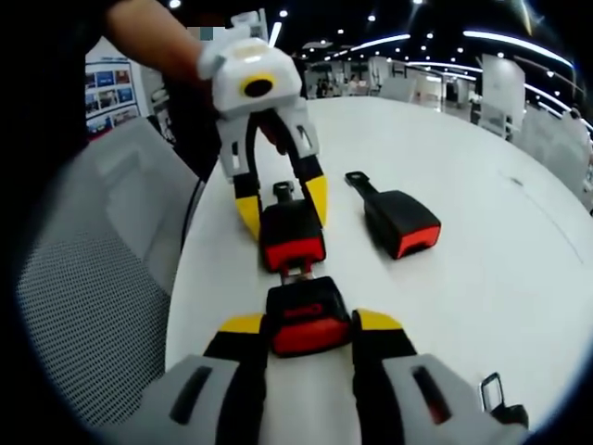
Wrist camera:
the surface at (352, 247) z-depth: 170 millimetres
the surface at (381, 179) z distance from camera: 255 millimetres
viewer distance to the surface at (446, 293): 118 millimetres
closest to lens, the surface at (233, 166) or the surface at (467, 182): the surface at (233, 166)
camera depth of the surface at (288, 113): 160 millimetres
